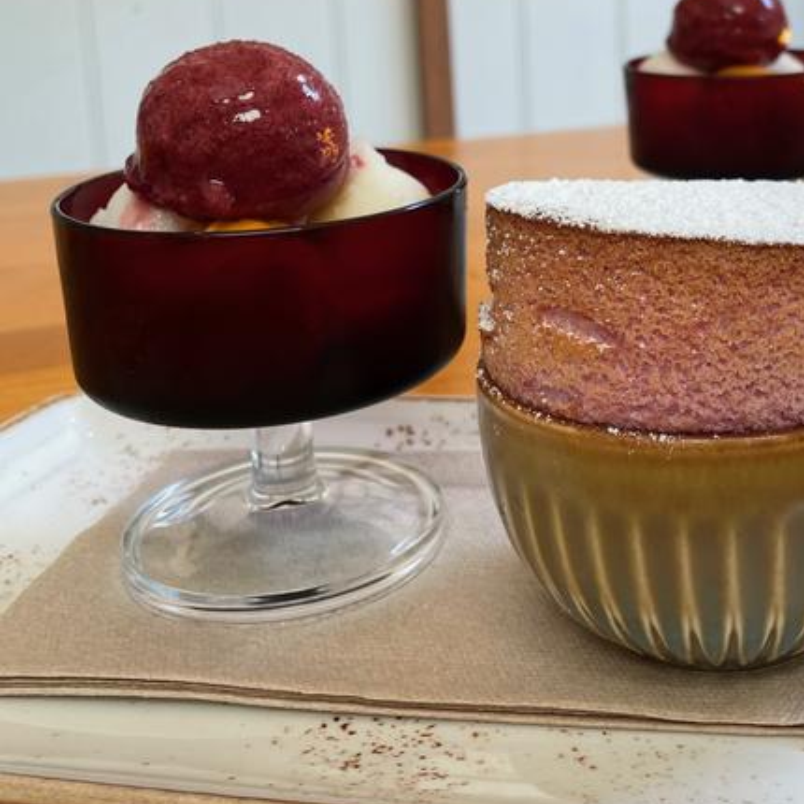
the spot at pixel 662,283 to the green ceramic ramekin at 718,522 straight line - 2 in.
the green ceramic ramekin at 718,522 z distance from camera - 16 in.
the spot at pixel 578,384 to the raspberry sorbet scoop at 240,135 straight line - 4 in.
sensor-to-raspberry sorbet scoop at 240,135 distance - 17 in.
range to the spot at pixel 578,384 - 16 in.
